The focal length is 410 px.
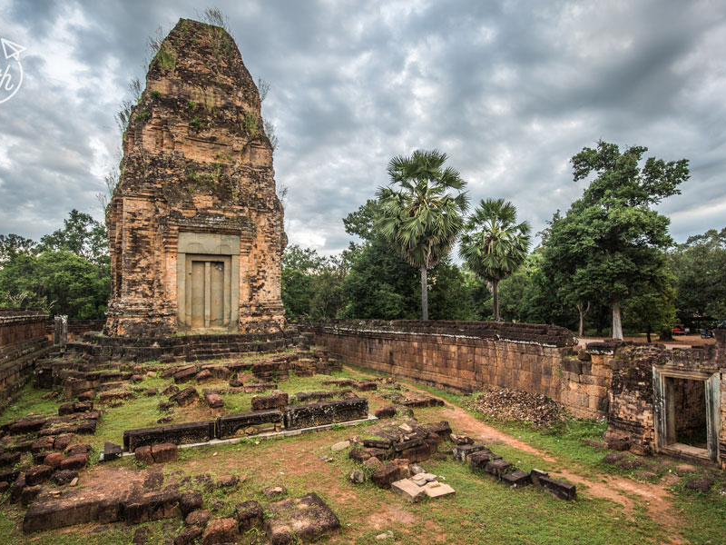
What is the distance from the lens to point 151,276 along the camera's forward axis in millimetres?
13015

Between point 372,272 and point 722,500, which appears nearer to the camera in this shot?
point 722,500

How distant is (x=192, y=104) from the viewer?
1399cm

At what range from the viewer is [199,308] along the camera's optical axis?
13974 millimetres

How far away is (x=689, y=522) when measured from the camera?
4.86 metres

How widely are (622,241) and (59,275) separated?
104ft

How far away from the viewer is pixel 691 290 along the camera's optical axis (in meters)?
25.1

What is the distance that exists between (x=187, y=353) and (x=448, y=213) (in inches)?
460

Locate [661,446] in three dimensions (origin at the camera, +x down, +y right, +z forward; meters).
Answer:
(2.88, 4.93, 6.85)

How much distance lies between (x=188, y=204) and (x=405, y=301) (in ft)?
42.3

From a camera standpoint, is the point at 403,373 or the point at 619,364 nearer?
the point at 619,364

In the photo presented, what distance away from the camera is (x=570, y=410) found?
8.78 meters

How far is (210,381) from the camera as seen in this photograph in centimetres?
1014

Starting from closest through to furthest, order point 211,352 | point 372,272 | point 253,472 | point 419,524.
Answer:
point 419,524 < point 253,472 < point 211,352 < point 372,272

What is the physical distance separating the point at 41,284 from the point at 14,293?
214 cm

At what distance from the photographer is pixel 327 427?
7.54 metres

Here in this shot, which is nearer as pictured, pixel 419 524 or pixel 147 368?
pixel 419 524

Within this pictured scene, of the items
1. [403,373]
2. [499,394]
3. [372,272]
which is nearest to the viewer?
[499,394]

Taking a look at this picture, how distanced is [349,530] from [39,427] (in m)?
6.10

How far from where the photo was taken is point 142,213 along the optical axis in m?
13.1

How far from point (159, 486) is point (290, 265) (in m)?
31.2

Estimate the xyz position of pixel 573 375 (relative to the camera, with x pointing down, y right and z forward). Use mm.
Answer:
(2193, 4464, 8787)

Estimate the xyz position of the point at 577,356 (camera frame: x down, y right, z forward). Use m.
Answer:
(1.80, 4.59, 8.85)
